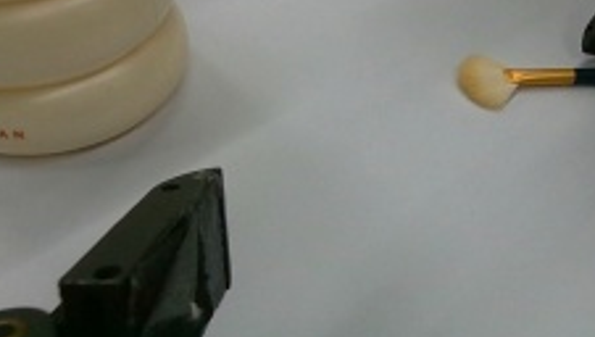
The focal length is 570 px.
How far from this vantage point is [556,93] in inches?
10.26

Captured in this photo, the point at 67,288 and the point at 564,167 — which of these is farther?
the point at 564,167

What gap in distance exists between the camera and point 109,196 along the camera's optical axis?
0.212 m

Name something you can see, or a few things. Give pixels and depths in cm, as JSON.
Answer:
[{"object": "cream ringed holder", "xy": [17, 6], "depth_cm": 17.7}]

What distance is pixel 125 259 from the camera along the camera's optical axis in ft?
0.248

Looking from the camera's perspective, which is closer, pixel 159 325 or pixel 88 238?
pixel 159 325

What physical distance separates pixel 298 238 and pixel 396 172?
0.049 m

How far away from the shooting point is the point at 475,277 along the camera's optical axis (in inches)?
7.59

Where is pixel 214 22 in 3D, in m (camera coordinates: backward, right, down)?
(-0.285, -0.039, -0.071)

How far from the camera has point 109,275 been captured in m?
0.074

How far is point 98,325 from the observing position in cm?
7.2

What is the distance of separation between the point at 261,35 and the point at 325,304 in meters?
0.146

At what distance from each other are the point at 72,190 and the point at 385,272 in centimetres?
11.4

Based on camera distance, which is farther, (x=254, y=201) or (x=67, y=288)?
(x=254, y=201)

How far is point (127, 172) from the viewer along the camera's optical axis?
22.0cm

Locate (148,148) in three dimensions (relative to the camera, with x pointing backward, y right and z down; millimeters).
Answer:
(-228, -56, -8)

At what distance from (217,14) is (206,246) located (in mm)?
216

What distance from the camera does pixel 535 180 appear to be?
0.732ft
